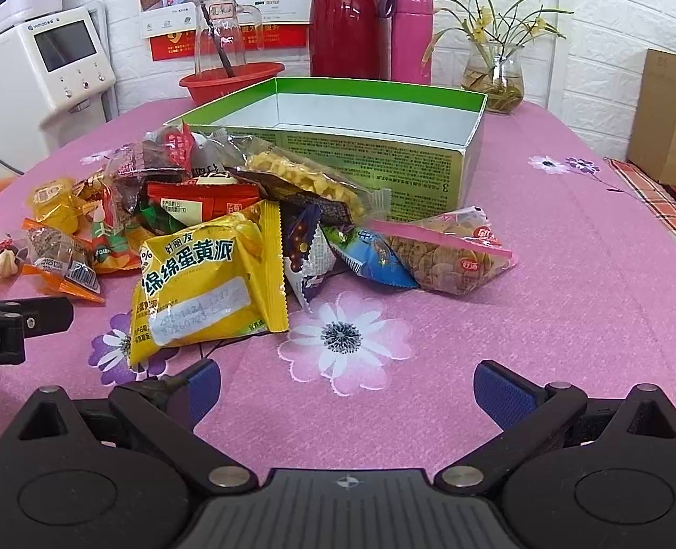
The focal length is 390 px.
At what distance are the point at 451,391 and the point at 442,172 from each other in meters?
0.146

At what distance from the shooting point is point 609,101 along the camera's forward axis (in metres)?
0.603

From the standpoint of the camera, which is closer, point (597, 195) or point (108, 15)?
point (597, 195)

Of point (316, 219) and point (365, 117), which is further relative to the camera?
point (365, 117)

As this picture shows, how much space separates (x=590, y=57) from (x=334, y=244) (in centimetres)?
70.5

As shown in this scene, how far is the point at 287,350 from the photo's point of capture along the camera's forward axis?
0.209m

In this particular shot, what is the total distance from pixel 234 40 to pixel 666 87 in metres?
0.784

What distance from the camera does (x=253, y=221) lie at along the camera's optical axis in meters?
0.217

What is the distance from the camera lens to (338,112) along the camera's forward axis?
468 millimetres

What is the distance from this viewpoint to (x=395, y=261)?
229 millimetres

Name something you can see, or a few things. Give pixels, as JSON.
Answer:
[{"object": "open green box", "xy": [374, 131]}]

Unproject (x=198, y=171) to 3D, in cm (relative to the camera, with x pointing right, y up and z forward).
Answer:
(-9.7, 7.1, 25.8)

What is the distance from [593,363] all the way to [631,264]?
123mm

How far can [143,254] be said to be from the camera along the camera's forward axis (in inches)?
8.10

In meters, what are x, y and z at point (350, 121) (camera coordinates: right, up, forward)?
(0.015, 0.189, 0.469)

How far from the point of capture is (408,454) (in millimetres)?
159

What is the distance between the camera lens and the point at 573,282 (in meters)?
0.239
